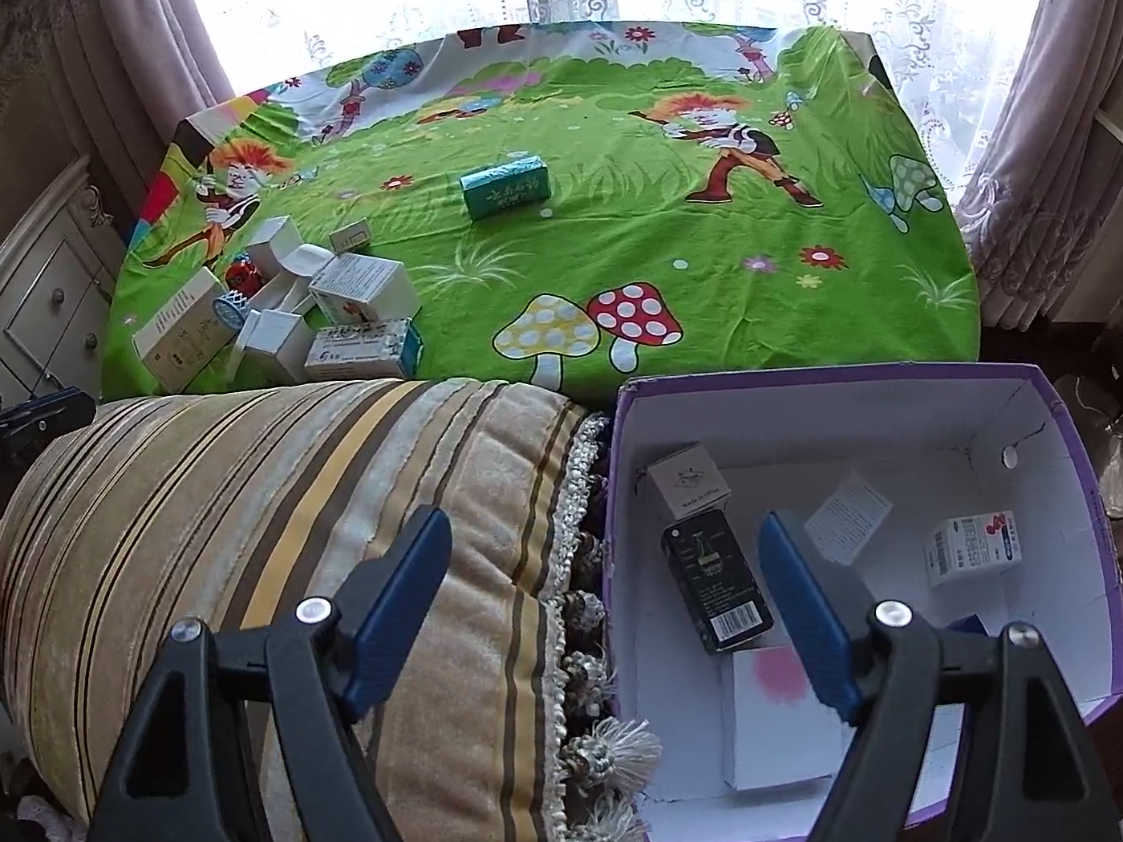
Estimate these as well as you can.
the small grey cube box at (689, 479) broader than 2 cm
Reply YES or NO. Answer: YES
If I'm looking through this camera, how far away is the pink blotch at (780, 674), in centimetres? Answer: Its depth is about 23.2 cm.
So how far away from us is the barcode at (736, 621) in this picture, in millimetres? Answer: That's 255 mm.
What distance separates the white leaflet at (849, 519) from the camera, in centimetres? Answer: Maybe 28.3 cm.
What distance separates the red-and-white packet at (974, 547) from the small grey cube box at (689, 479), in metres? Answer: Estimated: 0.211 m.
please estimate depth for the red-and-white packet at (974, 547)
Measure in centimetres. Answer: 25.3 cm, roughly.
